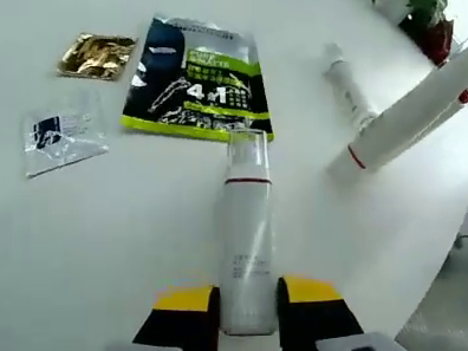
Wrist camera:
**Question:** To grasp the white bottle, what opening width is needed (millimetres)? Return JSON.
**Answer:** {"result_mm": 25}

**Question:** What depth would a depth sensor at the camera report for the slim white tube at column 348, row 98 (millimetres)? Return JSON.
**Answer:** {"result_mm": 261}

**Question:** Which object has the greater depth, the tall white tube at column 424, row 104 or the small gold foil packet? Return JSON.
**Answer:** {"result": "small gold foil packet"}

